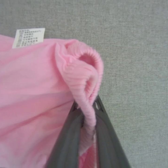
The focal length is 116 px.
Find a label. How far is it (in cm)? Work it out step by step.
Pixel: (28, 37)
Opposite edges: (14, 38), (44, 36)
Size in the image = √((44 − 14)² + (38 − 36)²) = 30 px
Real size ≈ 2.8 cm
Distance = focal length × real size ÷ size in the image = 116 × 2.8 ÷ 30 = 10.8 cm
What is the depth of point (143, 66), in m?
0.136
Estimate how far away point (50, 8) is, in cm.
11.6
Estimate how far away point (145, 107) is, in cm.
14.1
